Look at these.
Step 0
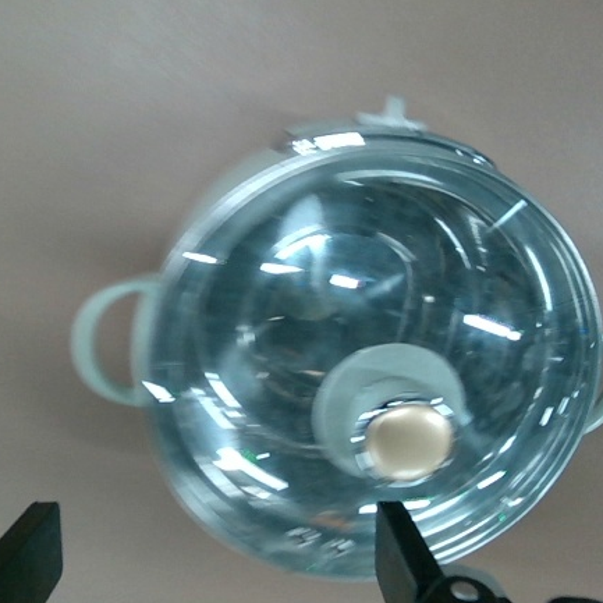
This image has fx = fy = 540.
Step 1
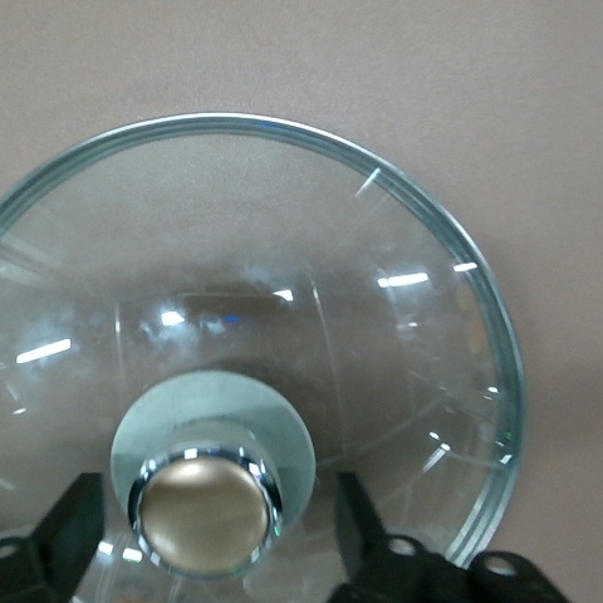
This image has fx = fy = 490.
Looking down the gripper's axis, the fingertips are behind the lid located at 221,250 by 3 cm.
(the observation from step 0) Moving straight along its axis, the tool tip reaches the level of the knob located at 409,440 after 6 cm.
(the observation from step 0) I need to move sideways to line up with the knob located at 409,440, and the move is 8 cm to the right.
